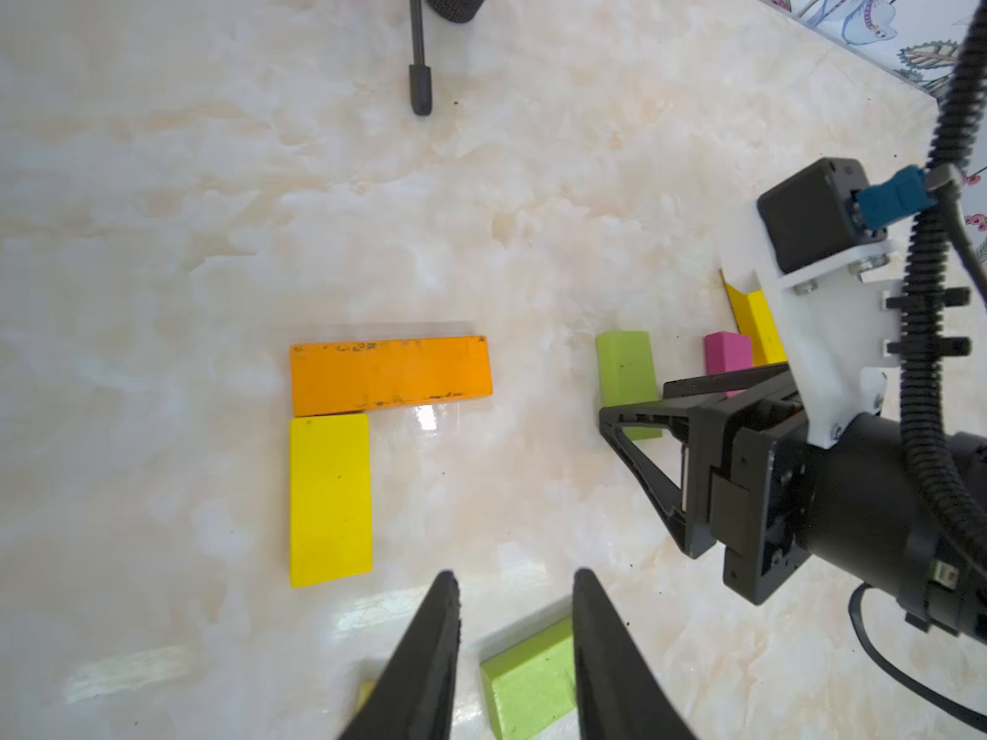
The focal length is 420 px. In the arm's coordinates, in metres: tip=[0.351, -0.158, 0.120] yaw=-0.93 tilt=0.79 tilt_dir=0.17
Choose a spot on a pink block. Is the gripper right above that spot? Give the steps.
Pink block: at (727, 348)
Going straight down, the gripper lands at: (419, 527)
Gap right in the image ≈ 0.196 m
Gap up in the image ≈ 0.097 m
Image right, in the arm's axes = (cos(yaw), sin(yaw)) = (cos(-0.93), sin(-0.93)) = (0.598, -0.802)
Image up, in the arm's axes = (-sin(yaw), cos(yaw)) = (0.802, 0.598)
Move = gap right × image right + gap up × image up = 0.196 × (0.598, -0.802) + 0.097 × (0.802, 0.598) = (0.195, -0.099) m
New position = tip + move = (0.351, -0.158) + (0.195, -0.099) = (0.546, -0.257) m
Length of the move = √(0.195² + (-0.099)²) = 0.219 m
Lined up (within 0.02 m)? 0.219 ≥ 0.02, so no
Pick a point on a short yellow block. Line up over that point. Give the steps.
Short yellow block: at (752, 312)
Going straight down, the gripper lands at: (419, 527)
Gap right in the image ≈ 0.226 m
Gap up in the image ≈ 0.126 m
Image right, in the arm's axes = (cos(yaw), sin(yaw)) = (cos(-0.93), sin(-0.93)) = (0.598, -0.802)
Image up, in the arm's axes = (-sin(yaw), cos(yaw)) = (0.802, 0.598)
Move = gap right × image right + gap up × image up = 0.226 × (0.598, -0.802) + 0.126 × (0.802, 0.598) = (0.236, -0.106) m
New position = tip + move = (0.351, -0.158) + (0.236, -0.106) = (0.587, -0.264) m
Length of the move = √(0.236² + (-0.106)²) = 0.259 m
Lined up before moving (within 0.02 m)? 0.259 ≥ 0.02, so no
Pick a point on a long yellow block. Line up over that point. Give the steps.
Long yellow block: at (328, 440)
Going straight down, the gripper lands at: (419, 527)
Gap right in the image ≈ -0.042 m
Gap up in the image ≈ 0.036 m
Image right, in the arm's axes = (cos(yaw), sin(yaw)) = (cos(-0.93), sin(-0.93)) = (0.598, -0.802)
Image up, in the arm's axes = (-sin(yaw), cos(yaw)) = (0.802, 0.598)
Move = gap right × image right + gap up × image up = -0.042 × (0.598, -0.802) + 0.036 × (0.802, 0.598) = (0.004, 0.055) m
New position = tip + move = (0.351, -0.158) + (0.004, 0.055) = (0.355, -0.103) m
Length of the move = √(0.004² + 0.055²) = 0.055 m
Lined up before moving (within 0.02 m)? 0.055 ≥ 0.02, so no
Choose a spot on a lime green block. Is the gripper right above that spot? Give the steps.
Lime green block: at (530, 684)
Going straight down, the gripper lands at: (419, 527)
Gap right in the image ≈ 0.050 m
Gap up in the image ≈ -0.063 m
Image right, in the arm's axes = (cos(yaw), sin(yaw)) = (cos(-0.93), sin(-0.93)) = (0.598, -0.802)
Image up, in the arm's axes = (-sin(yaw), cos(yaw)) = (0.802, 0.598)
Move = gap right × image right + gap up × image up = 0.050 × (0.598, -0.802) + (-0.063) × (0.802, 0.598) = (-0.021, -0.078) m
New position = tip + move = (0.351, -0.158) + (-0.021, -0.078) = (0.330, -0.236) m
Length of the move = √((-0.021)² + (-0.078)²) = 0.081 m
Lined up (within 0.02 m)? 0.081 ≥ 0.02, so no
